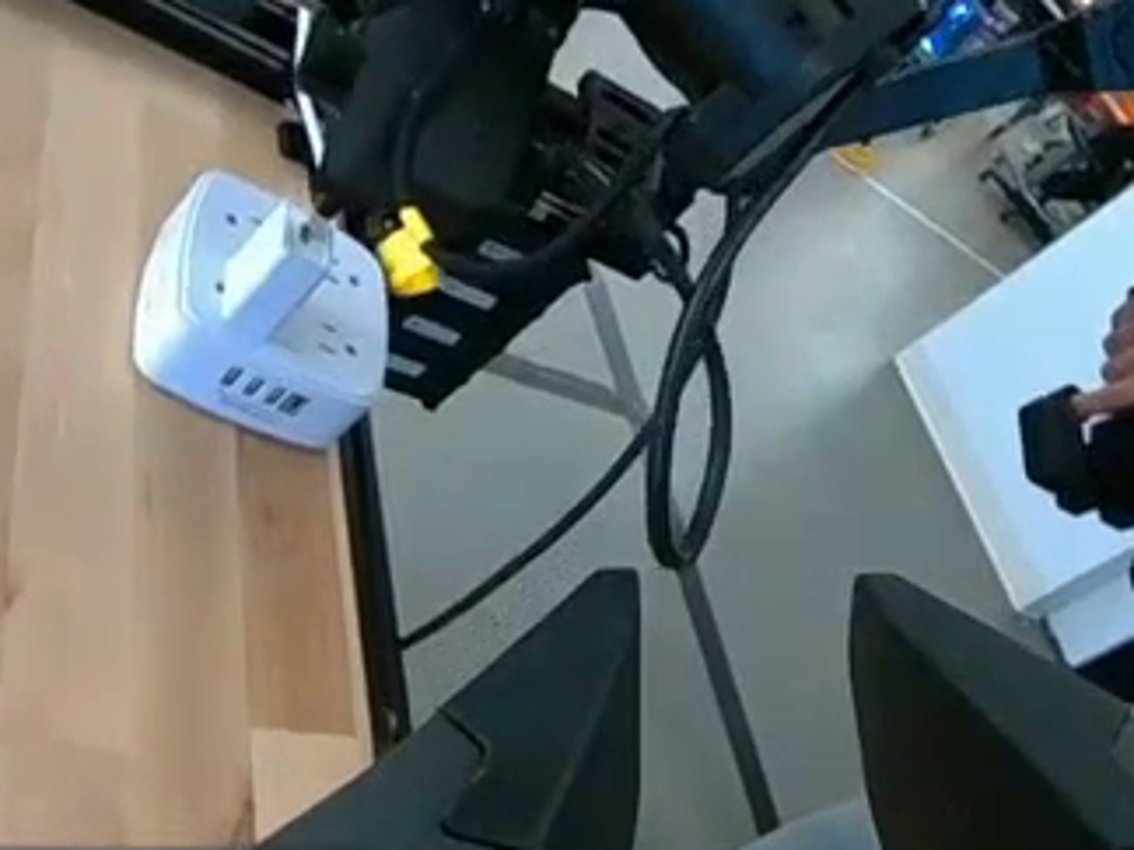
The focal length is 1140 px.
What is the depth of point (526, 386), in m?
2.116
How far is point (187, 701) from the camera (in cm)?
40.4
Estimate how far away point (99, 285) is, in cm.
48.1
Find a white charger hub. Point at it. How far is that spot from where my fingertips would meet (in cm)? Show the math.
Where the fingertips would meet: pixel (746, 620), depth ≈ 11.0 cm
White charger hub: pixel (264, 288), depth ≈ 45.3 cm
Forward = object depth − fingertip depth = 45.3 − 11.0 = 34.3 cm
Right of the fingertips ≈ -16.1 cm
Down from the fingertips ≈ -7.3 cm
Straight-line distance = √(forward² + right² + down²) = √(34.3² + (-16.1)² + (-7.3)²) = 38.6 cm
